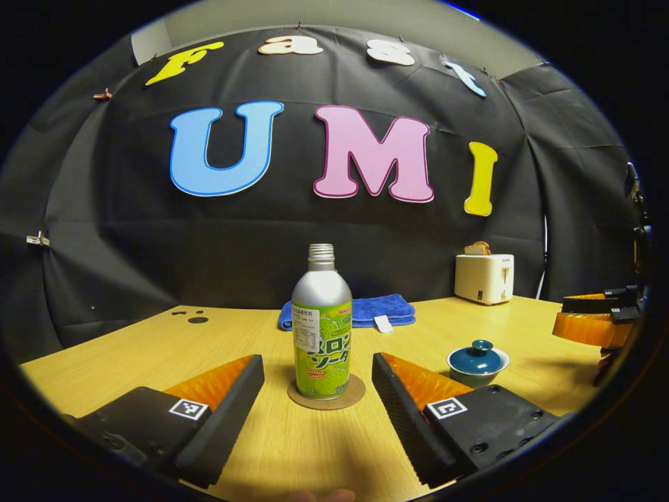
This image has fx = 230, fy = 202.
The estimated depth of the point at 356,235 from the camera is 585 millimetres.
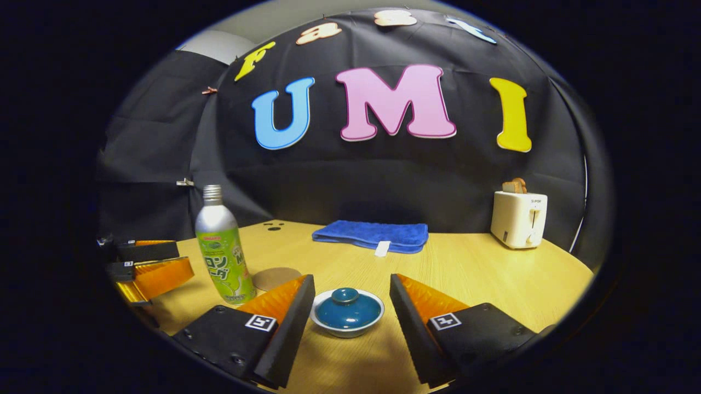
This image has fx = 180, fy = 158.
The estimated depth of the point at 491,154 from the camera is 413 millimetres.
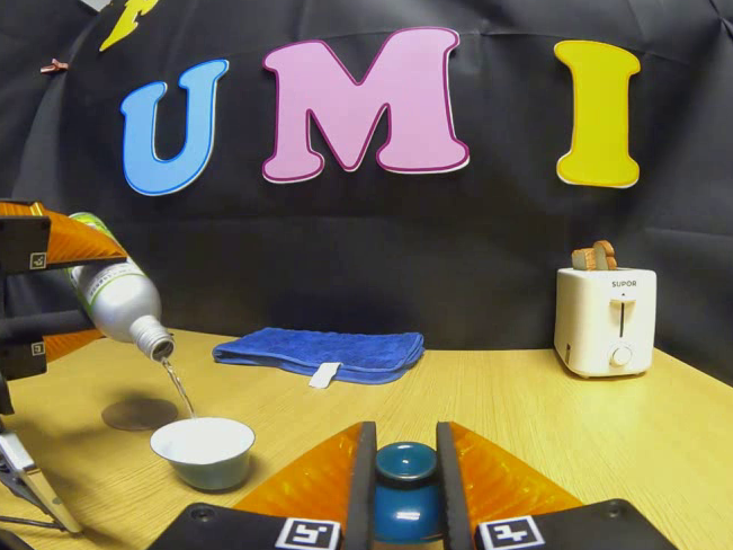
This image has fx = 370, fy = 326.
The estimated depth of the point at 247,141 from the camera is 676 millimetres.
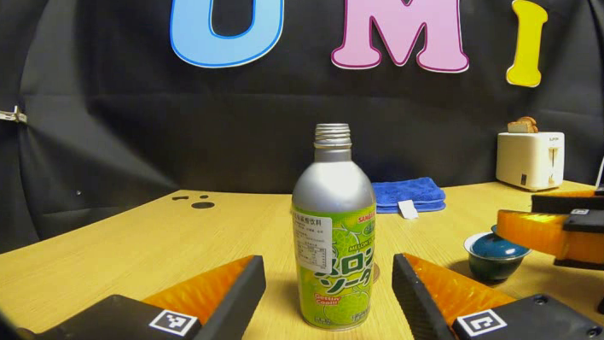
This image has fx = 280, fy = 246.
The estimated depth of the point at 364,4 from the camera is 471 millimetres.
